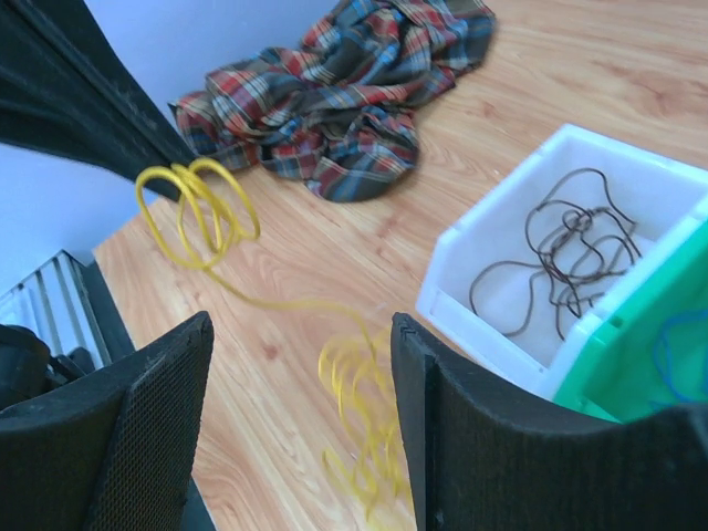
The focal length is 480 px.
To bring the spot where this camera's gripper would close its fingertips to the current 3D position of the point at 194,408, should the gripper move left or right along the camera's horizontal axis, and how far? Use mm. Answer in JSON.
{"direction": "left", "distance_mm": 26}

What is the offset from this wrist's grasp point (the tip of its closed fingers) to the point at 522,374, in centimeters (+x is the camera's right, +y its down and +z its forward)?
(12.5, 5.2, 16.8)

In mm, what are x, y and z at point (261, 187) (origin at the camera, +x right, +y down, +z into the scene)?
(-116, -98, 590)

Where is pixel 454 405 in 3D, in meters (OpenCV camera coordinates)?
(0.017, 0.024, 0.082)

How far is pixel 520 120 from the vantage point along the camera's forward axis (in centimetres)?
50.9

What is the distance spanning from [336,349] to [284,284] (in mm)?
100

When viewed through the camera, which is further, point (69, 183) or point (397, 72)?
point (69, 183)

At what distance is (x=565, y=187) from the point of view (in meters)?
0.384

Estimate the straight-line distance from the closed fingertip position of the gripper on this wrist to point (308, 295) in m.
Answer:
0.318

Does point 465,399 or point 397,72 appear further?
point 397,72

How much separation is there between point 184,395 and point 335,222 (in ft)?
1.334

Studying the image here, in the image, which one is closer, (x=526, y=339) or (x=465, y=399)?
(x=465, y=399)

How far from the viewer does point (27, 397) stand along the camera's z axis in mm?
362

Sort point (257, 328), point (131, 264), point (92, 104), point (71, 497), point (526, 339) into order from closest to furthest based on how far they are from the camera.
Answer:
point (71, 497) < point (92, 104) < point (526, 339) < point (257, 328) < point (131, 264)

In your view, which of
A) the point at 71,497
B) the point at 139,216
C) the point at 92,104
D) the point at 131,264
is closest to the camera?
the point at 71,497

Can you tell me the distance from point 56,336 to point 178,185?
0.527 metres

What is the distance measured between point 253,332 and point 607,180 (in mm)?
329

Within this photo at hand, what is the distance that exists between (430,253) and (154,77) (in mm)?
445

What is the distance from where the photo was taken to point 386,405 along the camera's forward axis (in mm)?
375

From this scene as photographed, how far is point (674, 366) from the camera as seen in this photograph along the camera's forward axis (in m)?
0.325

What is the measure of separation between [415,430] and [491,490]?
0.047 metres

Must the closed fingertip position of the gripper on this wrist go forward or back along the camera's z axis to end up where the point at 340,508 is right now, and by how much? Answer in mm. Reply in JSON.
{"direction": "forward", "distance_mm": 193}

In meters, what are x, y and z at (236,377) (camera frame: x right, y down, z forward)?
(-0.110, 0.104, 0.436)

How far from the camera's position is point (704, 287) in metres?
0.335

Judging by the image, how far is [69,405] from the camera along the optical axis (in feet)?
0.239

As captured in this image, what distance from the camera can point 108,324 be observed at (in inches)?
22.03

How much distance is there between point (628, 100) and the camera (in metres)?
0.476
